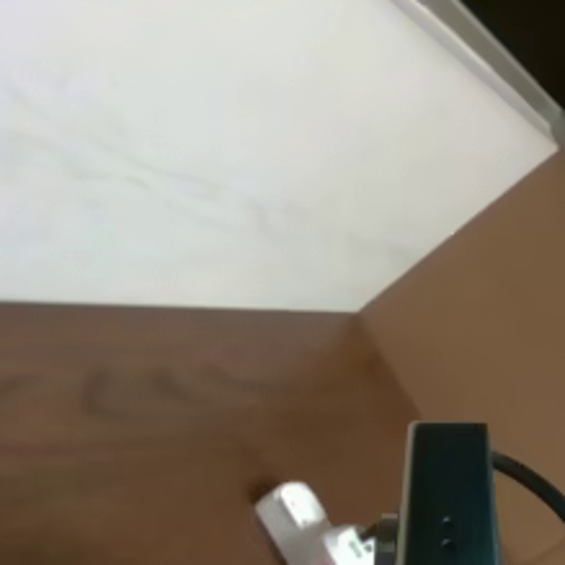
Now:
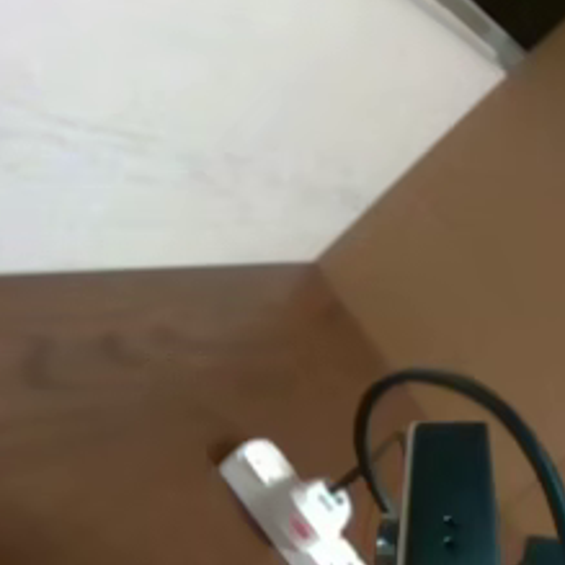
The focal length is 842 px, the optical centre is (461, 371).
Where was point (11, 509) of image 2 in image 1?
[60, 530]
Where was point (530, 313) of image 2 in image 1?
out of view
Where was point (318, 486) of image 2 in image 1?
[349, 532]
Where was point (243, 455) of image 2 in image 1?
[279, 496]
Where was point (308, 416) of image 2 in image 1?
[343, 463]
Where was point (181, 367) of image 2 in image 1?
[226, 406]
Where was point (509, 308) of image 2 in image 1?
[545, 373]
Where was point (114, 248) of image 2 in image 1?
[175, 287]
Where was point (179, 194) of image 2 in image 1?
[241, 241]
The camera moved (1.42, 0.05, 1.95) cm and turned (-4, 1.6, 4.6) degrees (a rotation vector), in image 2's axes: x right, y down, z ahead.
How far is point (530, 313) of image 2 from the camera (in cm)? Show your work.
Same point in image 1: out of view, so can't triangulate
Depth by eye ≈ 105.1 cm
